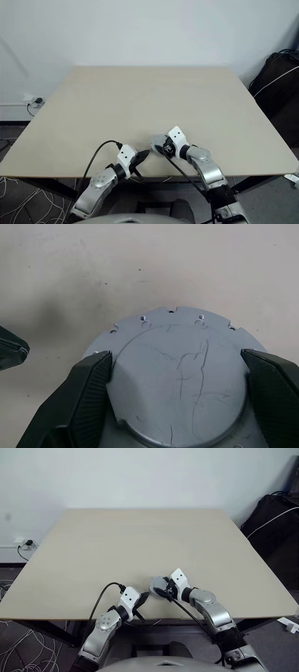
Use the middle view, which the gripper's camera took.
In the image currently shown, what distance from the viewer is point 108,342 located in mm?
105

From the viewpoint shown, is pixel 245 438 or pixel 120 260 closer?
pixel 245 438

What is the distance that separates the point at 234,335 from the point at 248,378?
0.074 ft

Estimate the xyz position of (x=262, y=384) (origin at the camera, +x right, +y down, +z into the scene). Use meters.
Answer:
(0.041, 0.018, 0.080)

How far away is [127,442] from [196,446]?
2.3cm

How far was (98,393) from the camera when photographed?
7.8 centimetres

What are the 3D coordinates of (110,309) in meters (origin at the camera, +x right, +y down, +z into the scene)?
(-0.028, -0.019, 0.163)

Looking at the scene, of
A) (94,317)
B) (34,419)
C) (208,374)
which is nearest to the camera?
(34,419)

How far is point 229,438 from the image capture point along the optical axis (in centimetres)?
7.9

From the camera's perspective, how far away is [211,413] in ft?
0.266

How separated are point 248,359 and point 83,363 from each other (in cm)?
6.5

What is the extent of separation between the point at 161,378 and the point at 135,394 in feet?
0.040

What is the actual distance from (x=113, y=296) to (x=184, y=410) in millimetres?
112

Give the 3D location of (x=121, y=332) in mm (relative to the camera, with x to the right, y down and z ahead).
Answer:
(-13, -2, 108)

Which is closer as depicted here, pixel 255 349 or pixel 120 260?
pixel 255 349

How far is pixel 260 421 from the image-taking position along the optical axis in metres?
0.080

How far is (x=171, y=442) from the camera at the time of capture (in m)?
0.075

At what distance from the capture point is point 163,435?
0.076 metres

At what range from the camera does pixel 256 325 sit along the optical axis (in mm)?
143

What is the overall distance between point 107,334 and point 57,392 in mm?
46

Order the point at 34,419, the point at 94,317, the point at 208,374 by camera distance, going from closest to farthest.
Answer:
the point at 34,419 < the point at 208,374 < the point at 94,317

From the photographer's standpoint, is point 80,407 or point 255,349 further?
point 255,349

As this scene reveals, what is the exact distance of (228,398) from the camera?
84mm
